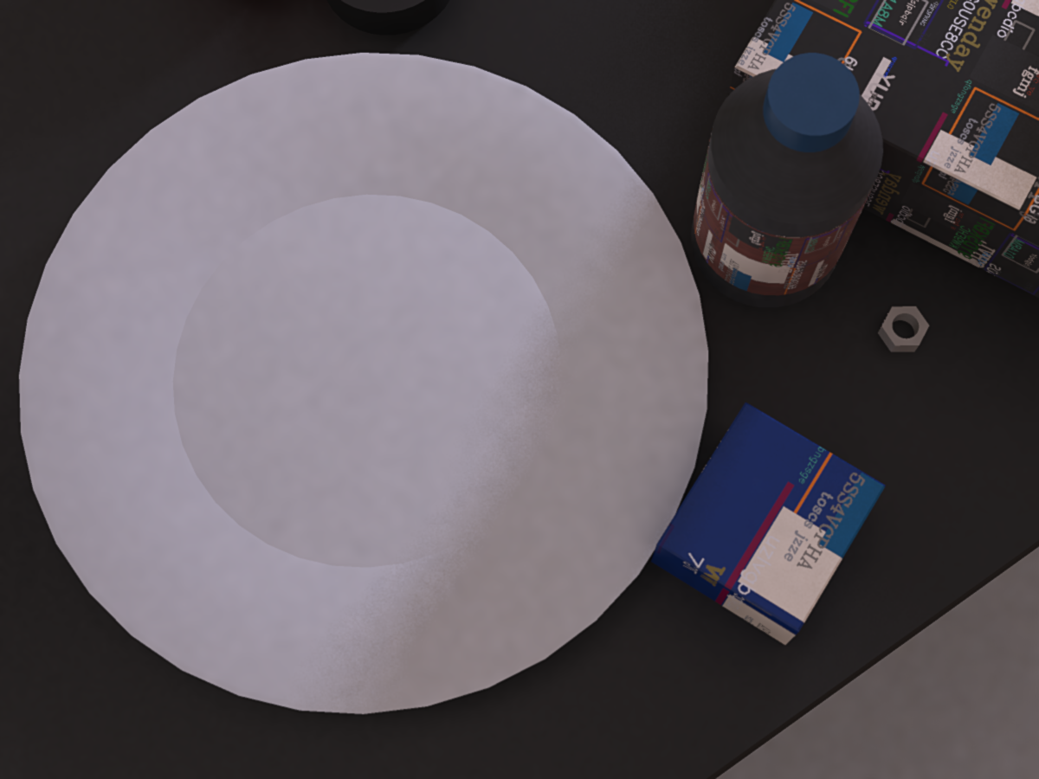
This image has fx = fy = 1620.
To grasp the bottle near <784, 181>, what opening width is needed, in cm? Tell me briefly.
5.8 cm, roughly.
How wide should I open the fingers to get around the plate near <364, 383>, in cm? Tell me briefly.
It measures about 26.4 cm.
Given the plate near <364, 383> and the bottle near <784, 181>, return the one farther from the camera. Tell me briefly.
Farther: the plate
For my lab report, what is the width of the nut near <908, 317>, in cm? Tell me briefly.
Looks like 1.6 cm.
